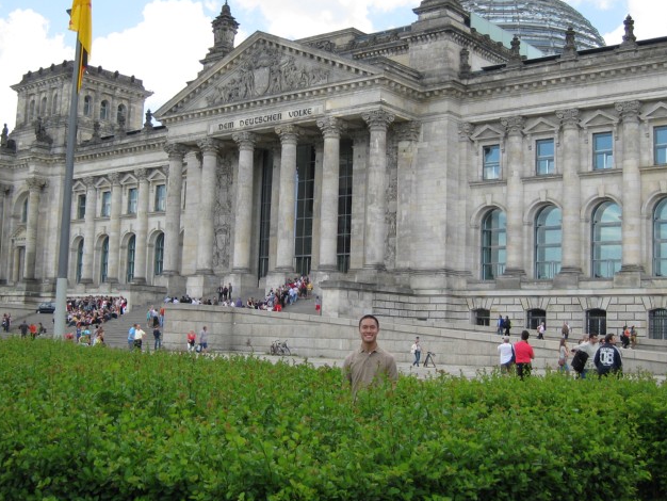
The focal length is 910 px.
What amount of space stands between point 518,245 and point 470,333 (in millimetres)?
11713

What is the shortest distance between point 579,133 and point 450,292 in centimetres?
1180

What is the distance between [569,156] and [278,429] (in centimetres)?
4505

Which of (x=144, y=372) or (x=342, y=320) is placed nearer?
(x=144, y=372)

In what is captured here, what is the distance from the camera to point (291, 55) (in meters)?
58.4

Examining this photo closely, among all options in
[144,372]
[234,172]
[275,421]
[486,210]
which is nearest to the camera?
[275,421]

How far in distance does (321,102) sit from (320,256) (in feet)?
31.6

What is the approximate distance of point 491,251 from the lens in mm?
55417

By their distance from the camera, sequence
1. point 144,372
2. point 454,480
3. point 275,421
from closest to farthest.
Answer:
1. point 454,480
2. point 275,421
3. point 144,372

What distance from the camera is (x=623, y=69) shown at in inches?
1944

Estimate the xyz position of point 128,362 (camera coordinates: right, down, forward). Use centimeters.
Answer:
(-386, 212, 1720)

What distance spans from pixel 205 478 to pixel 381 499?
1.58 meters

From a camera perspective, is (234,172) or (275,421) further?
(234,172)

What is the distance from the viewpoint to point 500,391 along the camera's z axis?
1398 centimetres

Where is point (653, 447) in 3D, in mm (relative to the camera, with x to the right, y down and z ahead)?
(4164, 2556, 11902)

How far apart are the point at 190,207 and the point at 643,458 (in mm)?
57360

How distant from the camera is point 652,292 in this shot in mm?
47424

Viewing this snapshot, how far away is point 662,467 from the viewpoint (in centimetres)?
1181

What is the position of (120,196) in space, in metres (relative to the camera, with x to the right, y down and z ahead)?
(-18.55, -4.70, 79.43)

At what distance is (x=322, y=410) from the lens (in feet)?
36.4

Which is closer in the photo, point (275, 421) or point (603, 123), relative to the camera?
point (275, 421)

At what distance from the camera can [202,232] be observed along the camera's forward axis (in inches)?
2490

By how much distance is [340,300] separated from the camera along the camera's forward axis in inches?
1977
